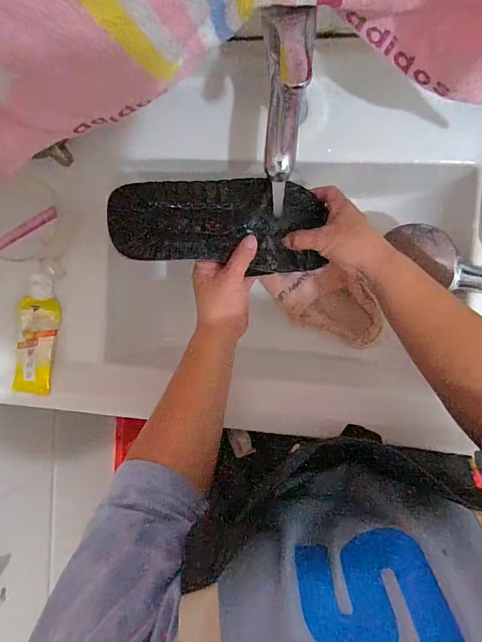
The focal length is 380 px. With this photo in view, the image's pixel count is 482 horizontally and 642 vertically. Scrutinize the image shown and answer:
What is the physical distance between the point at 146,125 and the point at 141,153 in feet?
0.109

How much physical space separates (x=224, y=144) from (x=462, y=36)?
0.289m

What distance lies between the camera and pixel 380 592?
0.669ft

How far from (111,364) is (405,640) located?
1.463 ft

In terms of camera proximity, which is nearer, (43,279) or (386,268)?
(386,268)

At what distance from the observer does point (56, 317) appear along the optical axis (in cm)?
51.9

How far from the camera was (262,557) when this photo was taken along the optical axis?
23.1cm

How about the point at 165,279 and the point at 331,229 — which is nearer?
the point at 331,229

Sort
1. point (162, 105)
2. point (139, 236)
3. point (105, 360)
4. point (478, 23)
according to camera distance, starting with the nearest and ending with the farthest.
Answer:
point (478, 23) < point (139, 236) < point (162, 105) < point (105, 360)

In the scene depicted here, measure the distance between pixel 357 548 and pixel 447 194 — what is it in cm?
44.1

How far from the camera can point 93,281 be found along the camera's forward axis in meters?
0.519

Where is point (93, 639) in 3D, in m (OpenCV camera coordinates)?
(-0.085, 0.185, 0.222)

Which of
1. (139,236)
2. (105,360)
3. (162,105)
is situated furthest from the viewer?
(105,360)

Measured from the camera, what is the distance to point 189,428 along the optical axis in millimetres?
351

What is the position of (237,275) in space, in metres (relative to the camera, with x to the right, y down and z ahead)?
(-0.003, -0.050, 0.419)

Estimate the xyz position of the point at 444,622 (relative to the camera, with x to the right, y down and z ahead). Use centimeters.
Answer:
(9.7, 14.3, 18.2)

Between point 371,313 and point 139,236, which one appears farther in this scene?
point 371,313

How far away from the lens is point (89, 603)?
9.67 inches

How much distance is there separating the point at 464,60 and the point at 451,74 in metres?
0.014

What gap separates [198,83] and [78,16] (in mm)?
259

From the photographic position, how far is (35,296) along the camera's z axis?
0.506 metres

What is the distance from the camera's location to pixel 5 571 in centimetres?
62.3

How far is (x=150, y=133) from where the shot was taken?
0.493 metres
